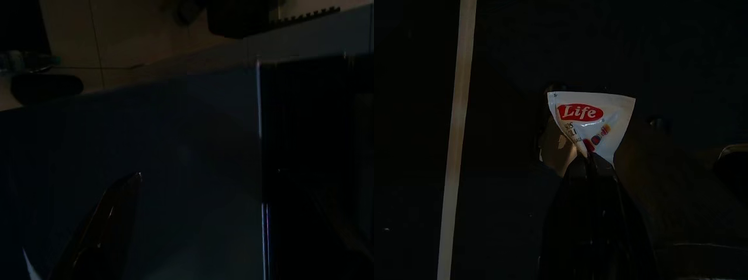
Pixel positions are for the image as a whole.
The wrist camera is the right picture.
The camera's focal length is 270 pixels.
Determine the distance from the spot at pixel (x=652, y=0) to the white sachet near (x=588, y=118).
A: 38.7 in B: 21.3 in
B
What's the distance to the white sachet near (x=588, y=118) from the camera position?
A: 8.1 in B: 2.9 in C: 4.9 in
C
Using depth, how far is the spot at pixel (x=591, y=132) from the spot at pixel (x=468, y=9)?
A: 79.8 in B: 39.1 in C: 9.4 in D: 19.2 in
D
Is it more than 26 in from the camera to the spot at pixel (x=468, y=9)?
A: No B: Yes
A
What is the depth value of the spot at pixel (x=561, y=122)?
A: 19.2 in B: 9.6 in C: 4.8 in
C
